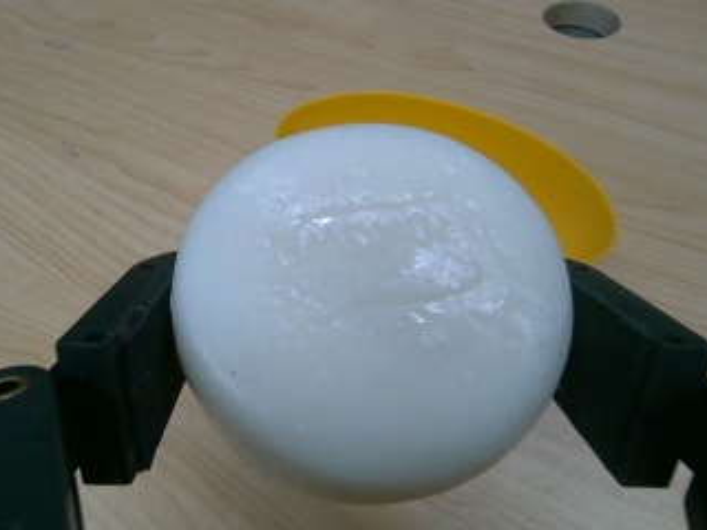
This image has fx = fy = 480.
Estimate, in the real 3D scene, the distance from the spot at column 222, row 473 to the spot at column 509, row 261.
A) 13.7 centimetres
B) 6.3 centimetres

A)

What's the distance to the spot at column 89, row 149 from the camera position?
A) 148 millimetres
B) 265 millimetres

B)

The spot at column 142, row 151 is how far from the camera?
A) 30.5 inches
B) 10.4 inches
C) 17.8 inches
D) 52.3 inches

B)

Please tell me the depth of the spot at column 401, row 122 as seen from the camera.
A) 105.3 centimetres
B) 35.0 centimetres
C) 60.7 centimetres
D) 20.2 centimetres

D)

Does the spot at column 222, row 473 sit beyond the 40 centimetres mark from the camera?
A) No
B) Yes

A)

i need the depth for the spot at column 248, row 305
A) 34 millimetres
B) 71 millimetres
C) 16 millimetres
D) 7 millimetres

B)

